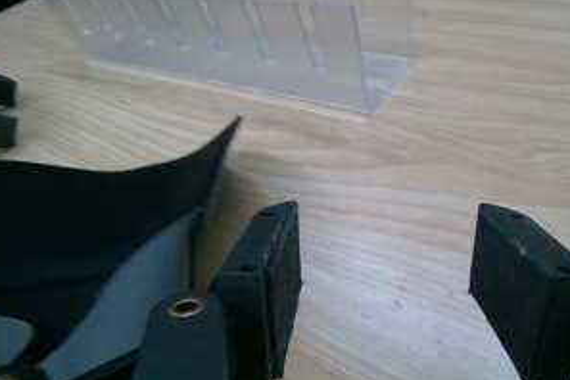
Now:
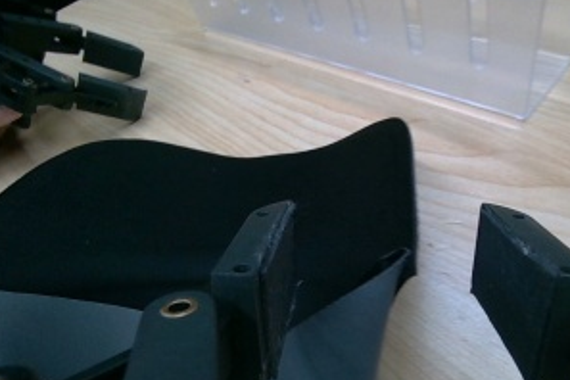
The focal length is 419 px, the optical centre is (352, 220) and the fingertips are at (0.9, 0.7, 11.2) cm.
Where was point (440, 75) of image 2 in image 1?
[294, 82]
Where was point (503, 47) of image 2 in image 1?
[334, 51]
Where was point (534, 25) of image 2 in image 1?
[352, 31]
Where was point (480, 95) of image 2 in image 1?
[329, 95]
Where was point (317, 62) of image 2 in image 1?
[193, 80]
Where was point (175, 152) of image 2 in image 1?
[43, 171]
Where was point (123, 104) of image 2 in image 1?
out of view
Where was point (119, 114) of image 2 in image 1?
out of view
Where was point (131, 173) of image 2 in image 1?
out of view
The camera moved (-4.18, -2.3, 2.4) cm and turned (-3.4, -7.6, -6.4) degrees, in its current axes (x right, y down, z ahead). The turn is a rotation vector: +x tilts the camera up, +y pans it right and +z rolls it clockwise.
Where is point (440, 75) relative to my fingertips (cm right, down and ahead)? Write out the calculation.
Match in image 1: (294, 82)
Lens distortion: small
Without the rotation = (294, 82) rotated by (3.4, 7.6, 6.4) degrees = (367, 52)
Disparity in x = 367 - 440 = -73 px
Pixels from centre = 367 - 352 = 15 px
Depth = (focal length × move right - pixels from centre × move ahead) / disparity = (419 × (-4.18) - 15 × 2.4) / (-73) = (-1751.42 - 36) / (-73) = -1787.42 / (-73) = 24.5 cm
Right of the camera = (x - centre x) × depth / focal length = (440 - 352) × 24.5 / 419 = 5.1 cm
Down from the camera = (y - centre y) × depth / focal length = (75 - 220) × 24.5 / 419 = -8.5 cm
From the fingertips = (right, down, depth) - fingertips = (5.1, -8.5, 24.5) - (0.9, 0.7, 11.2) = (4.2, -9.2, 13.3) cm
Between the fingers? no
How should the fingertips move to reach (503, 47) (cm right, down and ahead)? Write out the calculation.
Match in image 1: (334, 51)
Lens distortion: small
Without the rotation = (334, 51) rotated by (3.4, 7.6, 6.4) degrees = (411, 22)
Disparity in x = 411 - 503 = -92 px
Pixels from centre = 411 - 352 = 59 px
Depth = (focal length × move right - pixels from centre × move ahead) / disparity = (419 × (-4.18) - 59 × 2.4) / (-92) = (-1751.42 - 141.6) / (-92) = -1893.02 / (-92) = 20.6 cm
Right of the camera ≈ 7.5 cm
Down from the camera ≈ -8.6 cm
From the fingertips = (right, down, depth) - fingertips = (7.5, -8.6, 20.6) - (0.9, 0.7, 11.2) = (6.6, -9.3, 9.4) cm
Between the fingers? no
